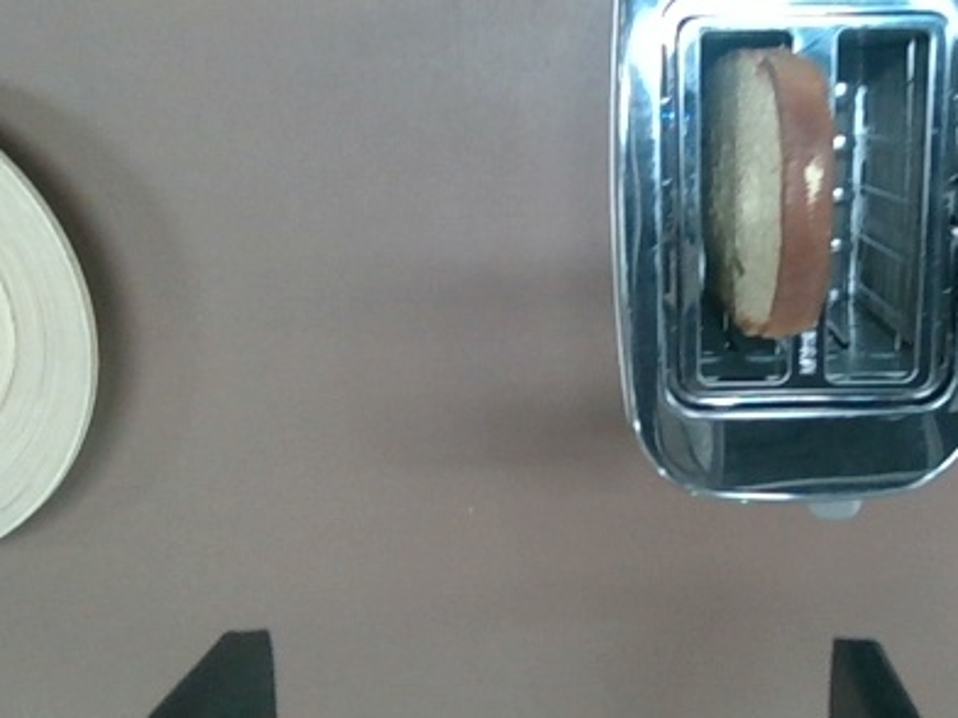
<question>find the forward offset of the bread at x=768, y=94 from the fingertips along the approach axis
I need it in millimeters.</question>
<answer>178 millimeters</answer>
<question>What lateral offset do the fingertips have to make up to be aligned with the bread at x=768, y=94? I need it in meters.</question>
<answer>right 0.06 meters</answer>
